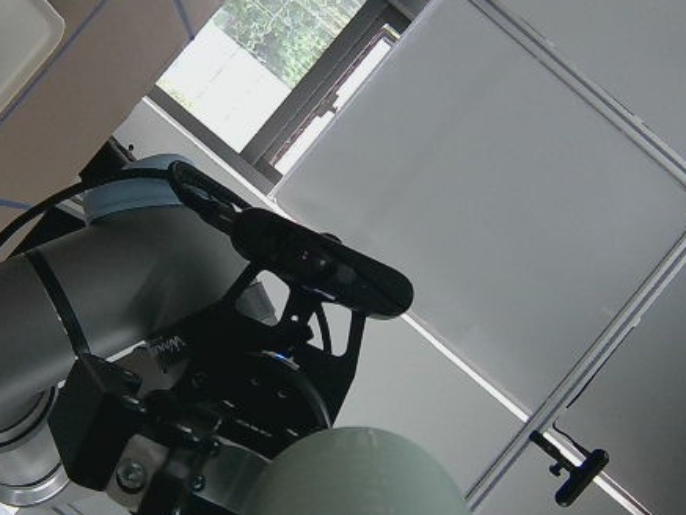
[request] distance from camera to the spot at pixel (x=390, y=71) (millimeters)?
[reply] 1600
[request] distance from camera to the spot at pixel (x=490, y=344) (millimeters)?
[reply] 1546
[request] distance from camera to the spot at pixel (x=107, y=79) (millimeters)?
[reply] 1060
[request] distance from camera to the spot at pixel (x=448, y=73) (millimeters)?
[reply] 1534
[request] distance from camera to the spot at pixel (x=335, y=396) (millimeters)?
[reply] 344
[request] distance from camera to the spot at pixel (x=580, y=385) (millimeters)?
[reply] 1313
